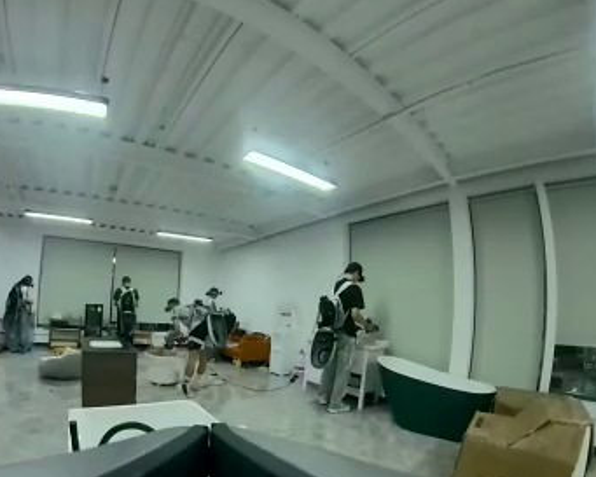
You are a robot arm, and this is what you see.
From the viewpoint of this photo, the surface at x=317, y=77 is 208.1 centimeters away.
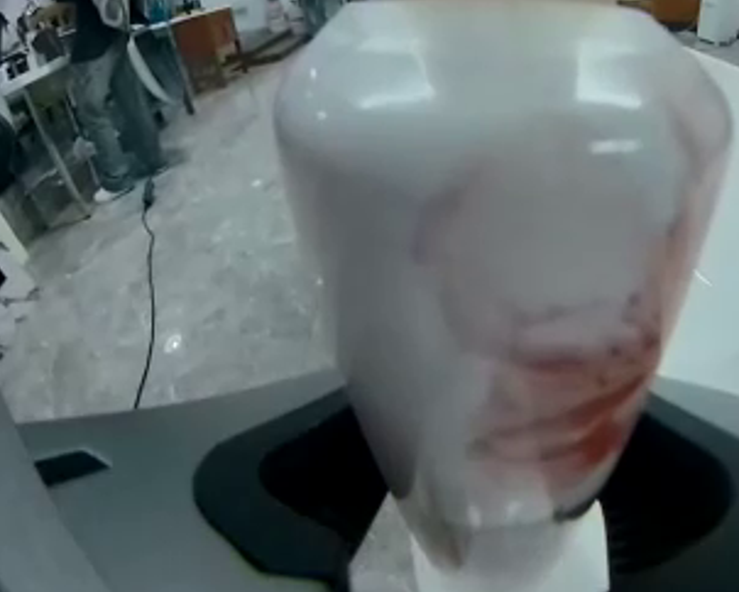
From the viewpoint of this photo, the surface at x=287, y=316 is 118.7 centimeters away.
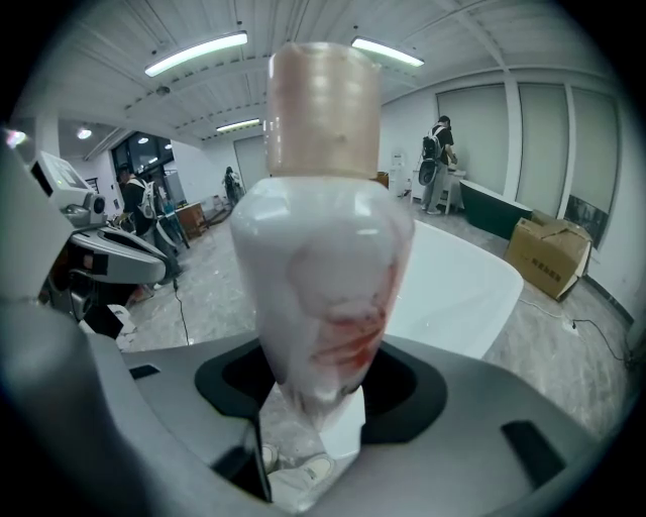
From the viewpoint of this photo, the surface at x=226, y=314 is 112.1 centimeters away.
